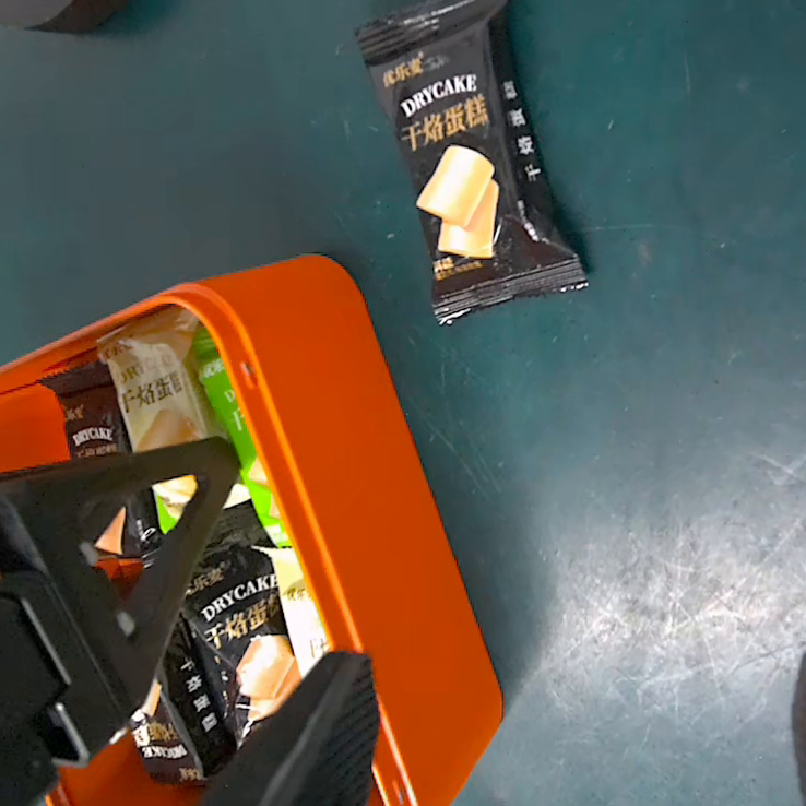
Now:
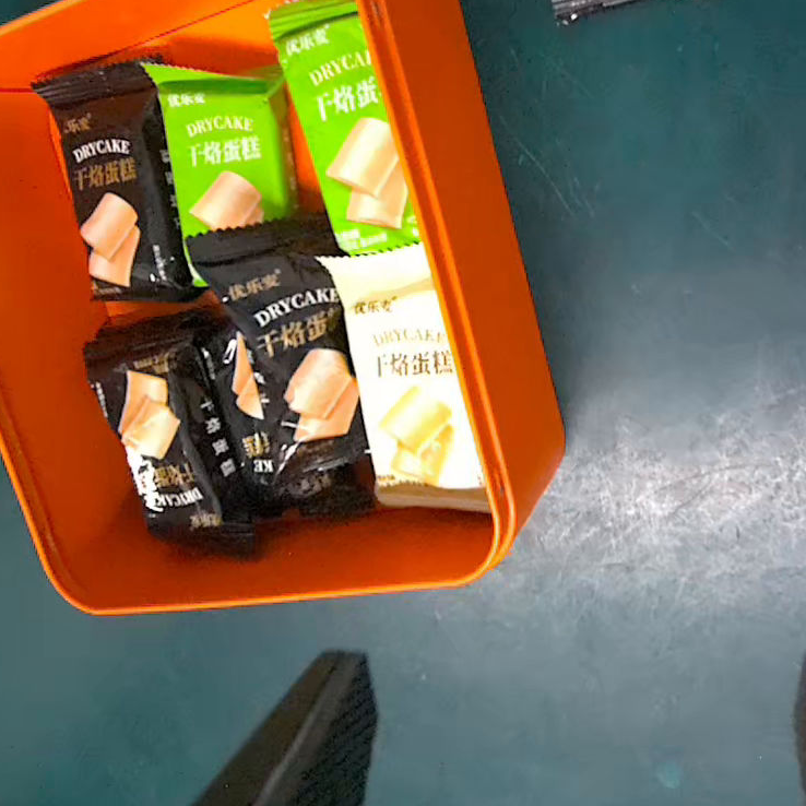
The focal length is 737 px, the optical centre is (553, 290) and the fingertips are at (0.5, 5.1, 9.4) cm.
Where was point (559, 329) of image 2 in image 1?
[487, 594]
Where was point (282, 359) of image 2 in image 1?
[229, 650]
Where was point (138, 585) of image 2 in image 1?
out of view
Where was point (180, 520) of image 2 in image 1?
[172, 771]
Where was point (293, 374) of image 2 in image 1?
[239, 662]
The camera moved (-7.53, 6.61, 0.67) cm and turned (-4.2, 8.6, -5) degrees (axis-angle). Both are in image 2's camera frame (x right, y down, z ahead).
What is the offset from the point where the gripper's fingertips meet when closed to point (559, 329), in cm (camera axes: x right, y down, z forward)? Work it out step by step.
In image 1: (487, 594)
Lens distortion: small
With the camera's turn undone = (487, 594) rotated by (4.2, -8.6, 5) degrees = (352, 528)
Parallax in x = 352 - 559 = -207 px
Pixels from centre = 352 - 553 = -201 px
Depth = (focal length * move right - pixels from centre * move ahead) / parallax = (737 * (-7.53) - (-201) * 0.67) / (-207) = (-5549.61 - (-134.67)) / (-207) = -5414.94 / (-207) = 26.2 cm
Right of the camera = (x - centre x) * depth / focal length = (559 - 553) * 26.2 / 737 = 0.2 cm
Down from the camera = (y - centre y) * depth / focal length = (329 - 290) * 26.2 / 737 = 1.4 cm
Offset = (right, down, depth) - fingertips = (0.2, 1.4, 26.2) - (0.5, 5.1, 9.4) = (-0.3, -3.7, 16.8) cm
Between the fingers? no
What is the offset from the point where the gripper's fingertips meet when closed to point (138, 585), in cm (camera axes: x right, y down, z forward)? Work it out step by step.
In image 1: out of view, so can't triangulate
Depth ~ 27.5 cm
Right of the camera ~ -15.6 cm
Down from the camera ~ 10.3 cm
Offset = (right, down, depth) - fingertips = (-15.6, 10.3, 27.5) - (0.5, 5.1, 9.4) = (-16.1, 5.2, 18.1) cm
Between the fingers? no
